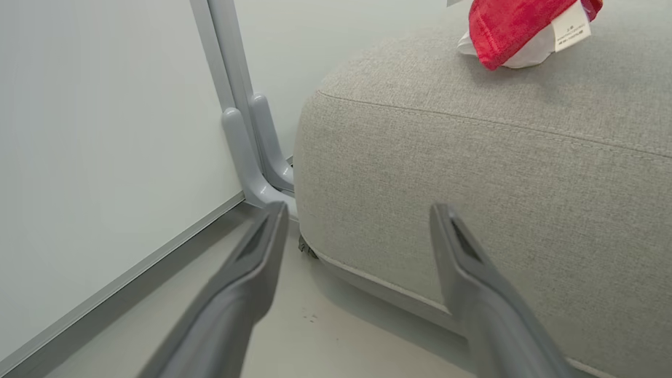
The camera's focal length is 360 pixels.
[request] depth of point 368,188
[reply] 36.5 centimetres
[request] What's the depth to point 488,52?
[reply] 30.3 centimetres
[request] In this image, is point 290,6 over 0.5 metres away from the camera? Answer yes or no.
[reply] yes
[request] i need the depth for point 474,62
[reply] 34.4 centimetres
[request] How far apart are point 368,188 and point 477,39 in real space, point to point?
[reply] 16.9 centimetres
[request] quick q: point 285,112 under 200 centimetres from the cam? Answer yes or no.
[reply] yes
